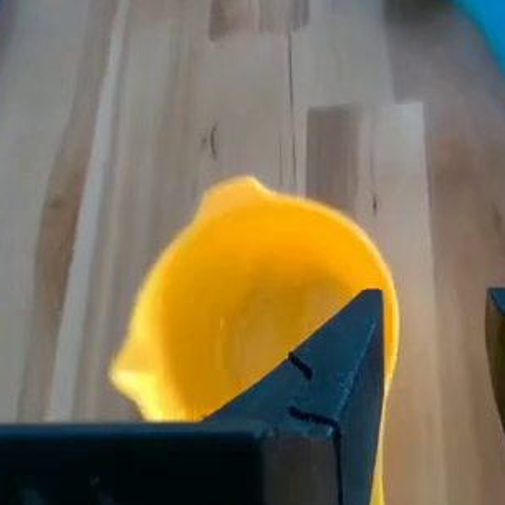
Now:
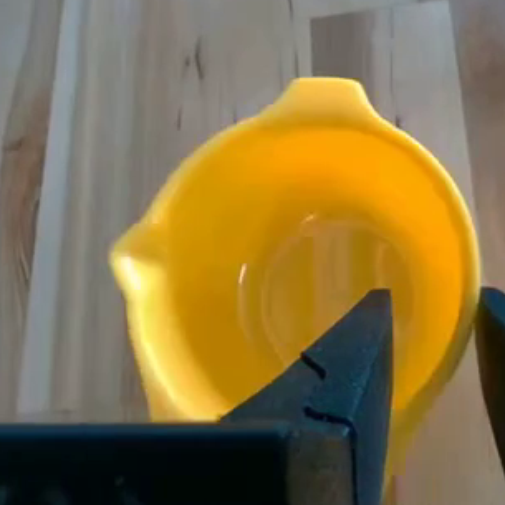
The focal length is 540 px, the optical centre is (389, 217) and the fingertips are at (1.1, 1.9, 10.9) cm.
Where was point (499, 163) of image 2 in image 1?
[455, 243]
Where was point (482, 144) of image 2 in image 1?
[443, 227]
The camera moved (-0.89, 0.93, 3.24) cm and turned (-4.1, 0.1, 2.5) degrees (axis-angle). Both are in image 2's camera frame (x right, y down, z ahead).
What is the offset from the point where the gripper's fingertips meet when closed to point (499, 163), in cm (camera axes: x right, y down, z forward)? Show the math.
In image 1: (455, 243)
Lens distortion: small
With the camera's turn undone = (455, 243) rotated by (4.1, -0.1, -2.5) degrees = (454, 201)
Parallax in x = 454 − 499 = -45 px
Pixels from centre = 454 − 389 = 65 px
Depth = (focal length × move right − pixels from centre × move ahead) ÷ parallax = (540 × (-0.89) − 65 × 3.24) ÷ (-45) = (-480.6 − 210.6) ÷ (-45) = -691.2 ÷ (-45) = 15.4 cm
Right of the camera = (x − centre x) × depth ÷ focal length = (499 − 389) × 15.4 ÷ 540 = 3.1 cm
Down from the camera = (y − centre y) × depth ÷ focal length = (163 − 217) × 15.4 ÷ 540 = -1.5 cm
From the fingertips = (right, down, depth) − fingertips = (3.1, -1.5, 15.4) − (1.1, 1.9, 10.9) = (2.0, -3.4, 4.5) cm
Between the fingers? no
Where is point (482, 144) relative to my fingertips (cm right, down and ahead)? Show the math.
In image 1: (443, 227)
Lens distortion: small
With the camera's turn undone = (443, 227) rotated by (4.1, -0.1, -2.5) degrees = (442, 186)
Parallax in y = 186 − 144 = 42 px
Pixels from centre = 186 − 217 = -31 px
Depth = (focal length × move down − pixels from centre × move ahead) ÷ parallax = (540 × 0.93 − (-31) × 3.24) ÷ 42 = (502.2 − (-100.44)) ÷ 42 = 602.64 ÷ 42 = 14.3 cm
Right of the camera = (x − centre x) × depth ÷ focal length = (482 − 389) × 14.3 ÷ 540 = 2.5 cm
Down from the camera = (y − centre y) × depth ÷ focal length = (144 − 217) × 14.3 ÷ 540 = -1.9 cm
From the fingertips = (right, down, depth) − fingertips = (2.5, -1.9, 14.3) − (1.1, 1.9, 10.9) = (1.4, -3.8, 3.4) cm
Between the fingers? no
